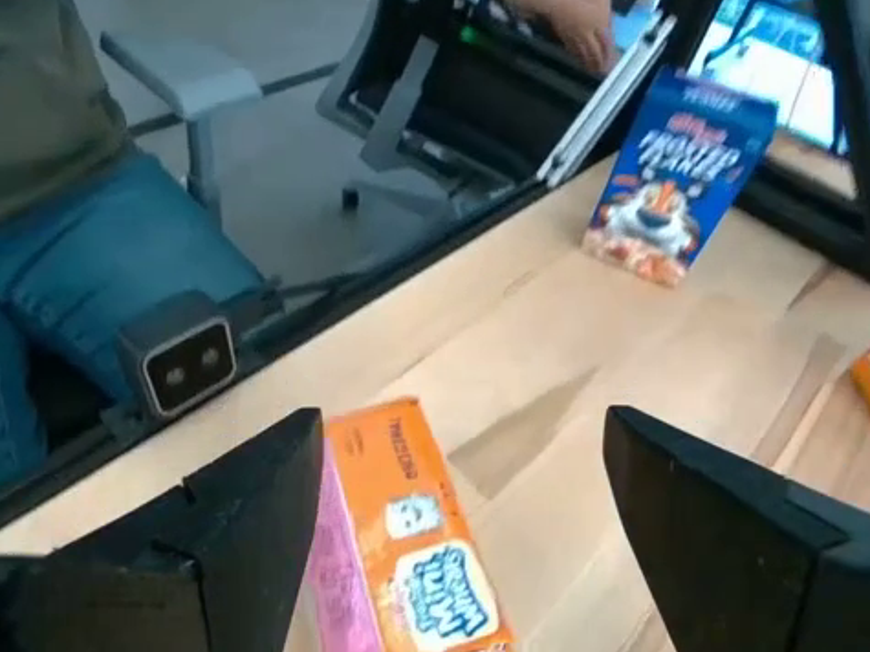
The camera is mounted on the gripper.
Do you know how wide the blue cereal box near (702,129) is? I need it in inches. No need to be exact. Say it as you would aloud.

three inches

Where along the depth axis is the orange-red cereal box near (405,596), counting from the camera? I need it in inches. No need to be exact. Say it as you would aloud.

five inches

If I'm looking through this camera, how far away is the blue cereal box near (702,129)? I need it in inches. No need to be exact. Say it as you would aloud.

thirteen inches

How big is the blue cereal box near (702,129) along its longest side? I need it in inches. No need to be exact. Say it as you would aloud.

five inches

